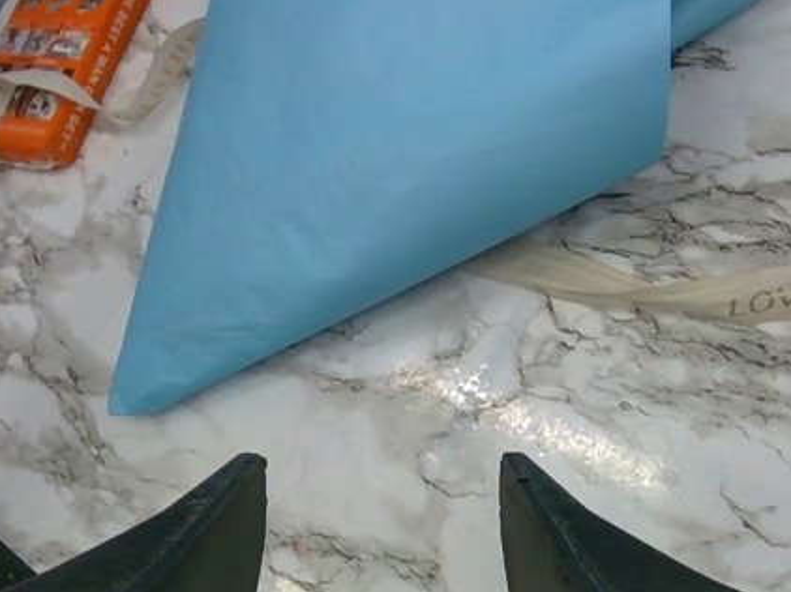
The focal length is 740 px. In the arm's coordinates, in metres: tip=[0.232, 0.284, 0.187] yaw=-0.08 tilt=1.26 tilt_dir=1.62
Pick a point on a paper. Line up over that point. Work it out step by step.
Paper: at (424, 107)
Spot straight below the gripper: (556, 563)
Error right in the image ≈ -0.022 m
Error up in the image ≈ 0.174 m
Image right, in the arm's axes = (cos(yaw), sin(yaw)) = (cos(-0.08), sin(-0.08)) = (0.997, -0.080)
Image up, in the arm's axes = (-sin(yaw), cos(yaw)) = (0.080, 0.997)
Move = error right × image right + error up × image up = -0.022 × (0.997, -0.080) + 0.174 × (0.080, 0.997) = (-0.008, 0.175) m
New position = tip + move = (0.232, 0.284) + (-0.008, 0.175) = (0.224, 0.459) m
Length of the move = √((-0.008)² + 0.175²) = 0.175 m
Lined up before moving (within 0.02 m)? 0.175 ≥ 0.02, so no
